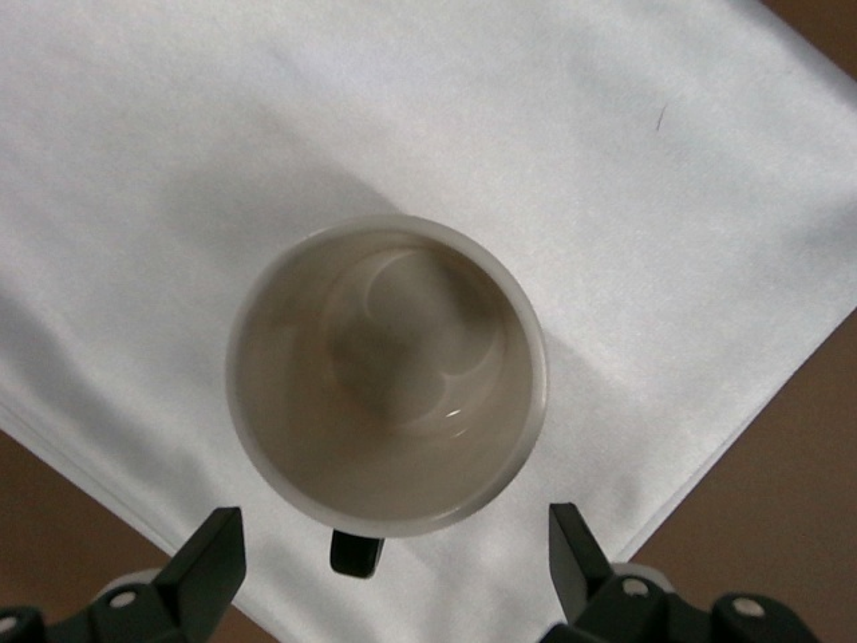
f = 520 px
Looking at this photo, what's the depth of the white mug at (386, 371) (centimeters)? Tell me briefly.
The camera sees the white mug at (386, 371) at a depth of 23.2 cm.
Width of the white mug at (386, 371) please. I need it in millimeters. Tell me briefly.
The estimated width of the white mug at (386, 371) is 99 mm.
